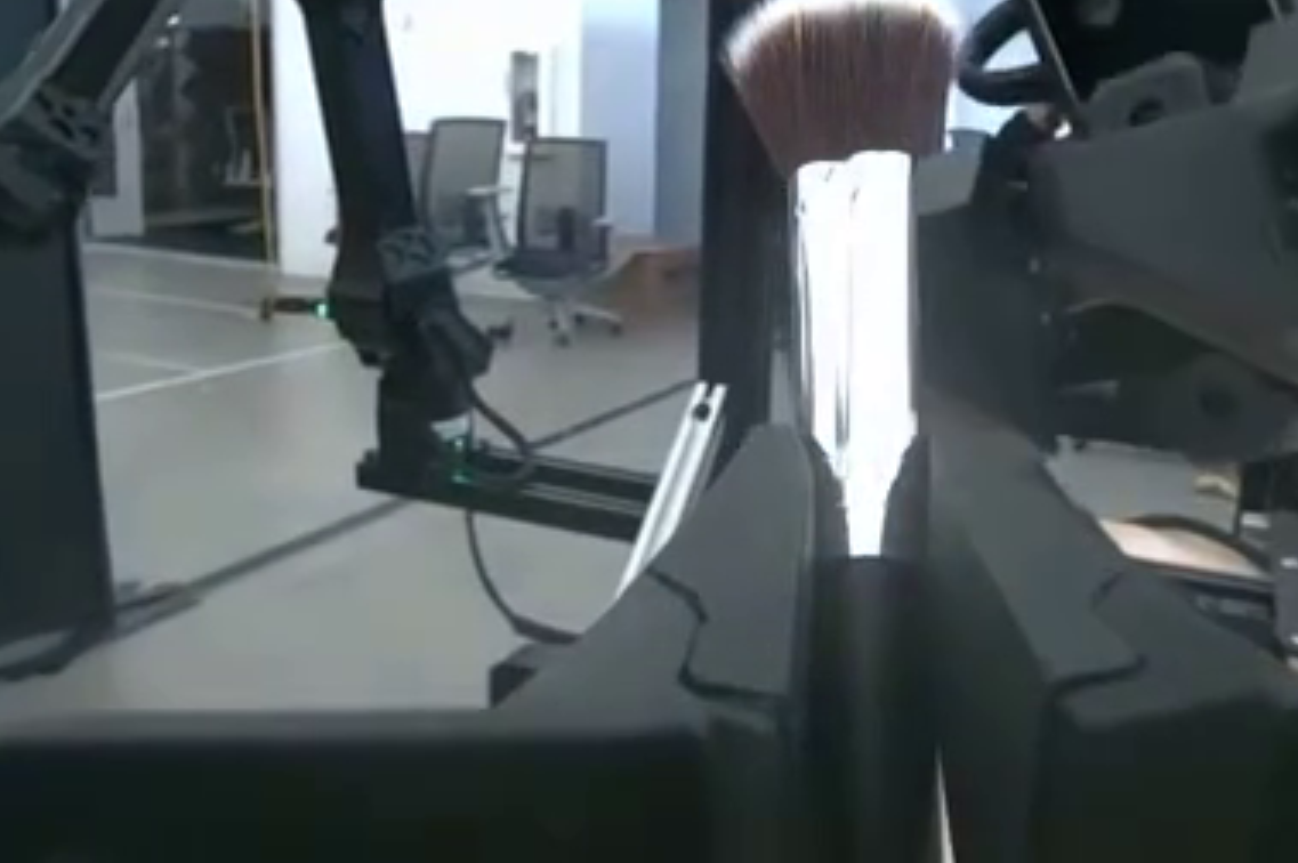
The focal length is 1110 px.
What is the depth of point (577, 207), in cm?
459.5
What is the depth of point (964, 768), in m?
0.079
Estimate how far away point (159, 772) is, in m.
0.034
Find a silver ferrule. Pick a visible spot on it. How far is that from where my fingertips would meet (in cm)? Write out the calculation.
Where the fingertips would meet: pixel (851, 480), depth ≈ 10.9 cm
Silver ferrule: pixel (847, 196), depth ≈ 11.5 cm
Forward = object depth − fingertip depth = 11.5 − 10.9 = 0.6 cm
Right of the fingertips ≈ 0.0 cm
Down from the fingertips ≈ -2.8 cm
Straight-line distance = √(forward² + right² + down²) = √(0.6² + 0.0² + (-2.8)²) = 2.9 cm
